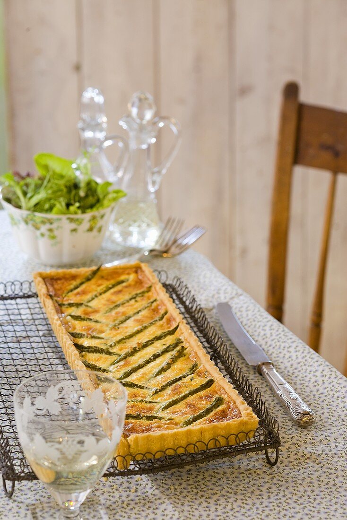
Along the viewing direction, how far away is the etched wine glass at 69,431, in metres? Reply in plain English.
The etched wine glass at 69,431 is at a depth of 0.735 m.
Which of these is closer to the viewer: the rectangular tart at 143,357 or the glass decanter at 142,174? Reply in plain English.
The rectangular tart at 143,357 and the glass decanter at 142,174 differ in depth, and the closer of them is the rectangular tart.
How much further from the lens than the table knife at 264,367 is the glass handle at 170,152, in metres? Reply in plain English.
Depth-wise, the glass handle at 170,152 exceeds the table knife at 264,367 by 0.333 m.
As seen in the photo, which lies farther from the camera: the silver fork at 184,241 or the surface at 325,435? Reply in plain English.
Checking the silver fork at 184,241 against the surface at 325,435, the farther from the camera turns out to be the silver fork at 184,241.
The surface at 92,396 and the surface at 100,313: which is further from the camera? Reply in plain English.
Of the surface at 92,396 and the surface at 100,313, the one with the larger depth is the surface at 100,313.
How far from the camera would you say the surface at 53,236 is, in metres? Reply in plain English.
Along the camera's viewing axis, the surface at 53,236 is 1.109 m out.
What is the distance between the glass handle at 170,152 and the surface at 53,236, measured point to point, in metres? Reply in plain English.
The distance of the glass handle at 170,152 from the surface at 53,236 is about 0.216 m.
